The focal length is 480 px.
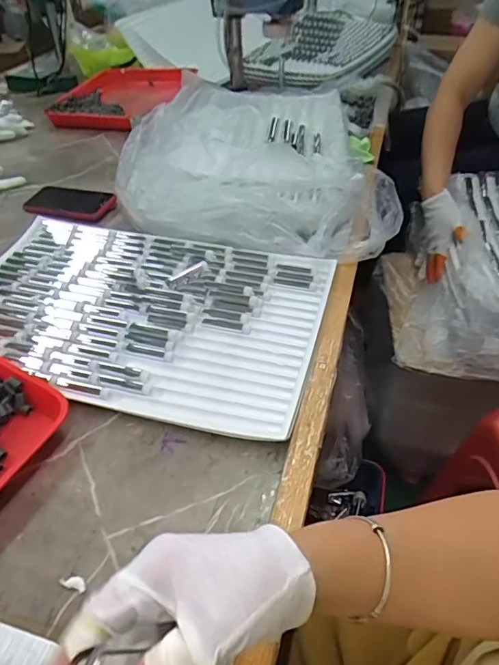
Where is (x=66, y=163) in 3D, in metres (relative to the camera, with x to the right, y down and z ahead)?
(-0.397, -0.367, 1.042)

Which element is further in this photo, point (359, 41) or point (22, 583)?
point (359, 41)

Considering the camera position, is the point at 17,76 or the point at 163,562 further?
the point at 17,76

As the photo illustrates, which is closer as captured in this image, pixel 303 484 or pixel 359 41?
pixel 303 484

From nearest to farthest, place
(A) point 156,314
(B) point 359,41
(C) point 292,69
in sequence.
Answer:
(A) point 156,314 → (C) point 292,69 → (B) point 359,41

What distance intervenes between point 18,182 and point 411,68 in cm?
140.7

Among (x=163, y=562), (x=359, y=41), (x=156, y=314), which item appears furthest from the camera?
(x=359, y=41)

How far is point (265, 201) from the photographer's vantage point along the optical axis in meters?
0.715

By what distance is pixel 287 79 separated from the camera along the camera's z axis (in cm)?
125.4

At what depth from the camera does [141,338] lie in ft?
1.916

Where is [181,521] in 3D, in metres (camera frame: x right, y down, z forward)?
(-0.062, 0.174, 0.440)

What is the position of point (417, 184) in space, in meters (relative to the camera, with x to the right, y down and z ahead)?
(0.397, -0.349, 1.132)

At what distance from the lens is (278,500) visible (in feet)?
1.406

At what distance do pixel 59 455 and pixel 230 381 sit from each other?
193 millimetres

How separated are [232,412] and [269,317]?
0.160 metres

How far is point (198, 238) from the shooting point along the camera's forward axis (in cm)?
74.9

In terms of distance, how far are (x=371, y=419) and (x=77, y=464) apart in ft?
2.309

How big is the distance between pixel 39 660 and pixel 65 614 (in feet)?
0.210

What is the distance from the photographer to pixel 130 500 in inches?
18.03

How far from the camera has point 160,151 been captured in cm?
83.5

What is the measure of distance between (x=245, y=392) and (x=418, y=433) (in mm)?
622

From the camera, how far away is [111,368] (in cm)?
55.0

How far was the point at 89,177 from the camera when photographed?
1012mm
